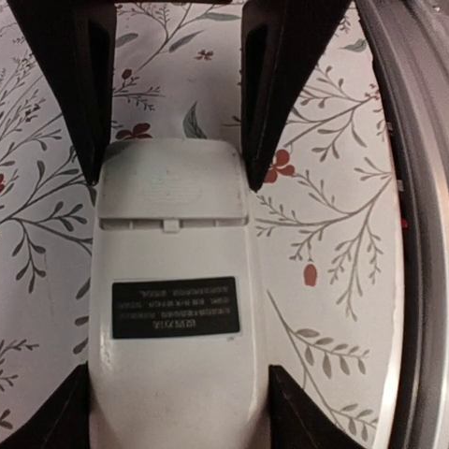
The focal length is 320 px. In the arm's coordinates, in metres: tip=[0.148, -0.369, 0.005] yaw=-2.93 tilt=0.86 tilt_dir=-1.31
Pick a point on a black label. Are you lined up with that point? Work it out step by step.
Black label: at (159, 309)
Spot straight below the gripper: (179, 381)
Error right in the image ≈ -0.005 m
Error up in the image ≈ 0.021 m
Image right, in the arm's axes = (cos(yaw), sin(yaw)) = (cos(-2.93), sin(-2.93)) = (-0.978, -0.210)
Image up, in the arm's axes = (-sin(yaw), cos(yaw)) = (0.210, -0.978)
Move = error right × image right + error up × image up = -0.005 × (-0.978, -0.210) + 0.021 × (0.210, -0.978) = (0.009, -0.019) m
New position = tip + move = (0.148, -0.369) + (0.009, -0.019) = (0.157, -0.388) m
Length of the move = √(0.009² + (-0.019)²) = 0.021 m
Lined up (within 0.02 m)? 0.021 ≥ 0.02, so no
